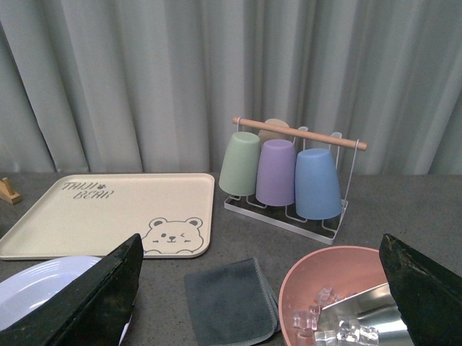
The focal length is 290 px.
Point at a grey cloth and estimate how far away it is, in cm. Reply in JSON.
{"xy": [232, 298], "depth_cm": 41.9}
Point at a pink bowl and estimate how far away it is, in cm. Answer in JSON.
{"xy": [350, 269], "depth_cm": 38.7}
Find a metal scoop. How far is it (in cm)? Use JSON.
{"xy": [358, 306], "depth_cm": 34.2}
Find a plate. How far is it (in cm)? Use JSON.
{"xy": [32, 286], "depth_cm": 41.9}
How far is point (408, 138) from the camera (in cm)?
73.4
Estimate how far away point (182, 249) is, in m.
0.514
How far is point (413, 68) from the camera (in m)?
0.643
